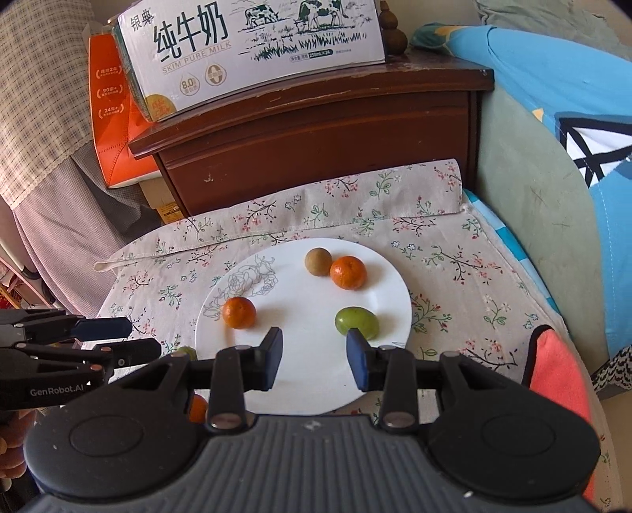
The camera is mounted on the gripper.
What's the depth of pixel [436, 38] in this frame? 36.3 cm or so.
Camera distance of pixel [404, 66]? I'd say 28.6 cm.
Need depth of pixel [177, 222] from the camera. Roughly 40.5 cm from the viewpoint.
